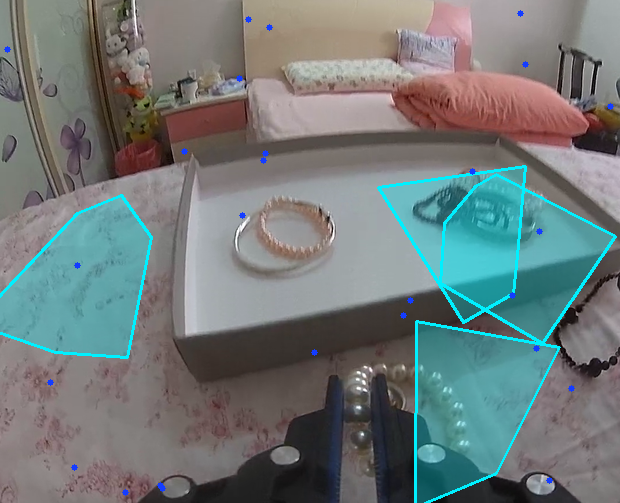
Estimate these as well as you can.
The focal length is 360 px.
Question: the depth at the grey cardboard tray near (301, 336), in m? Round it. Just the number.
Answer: 0.16

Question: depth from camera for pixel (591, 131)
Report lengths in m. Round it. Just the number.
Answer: 1.68

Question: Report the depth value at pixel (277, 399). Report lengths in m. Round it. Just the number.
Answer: 0.15

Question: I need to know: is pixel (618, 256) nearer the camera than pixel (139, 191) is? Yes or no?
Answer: Yes.

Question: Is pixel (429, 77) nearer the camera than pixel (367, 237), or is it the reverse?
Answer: pixel (367, 237)

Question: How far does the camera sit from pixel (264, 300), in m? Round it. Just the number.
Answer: 0.20

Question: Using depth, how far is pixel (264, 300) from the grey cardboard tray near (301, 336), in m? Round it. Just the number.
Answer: 0.05

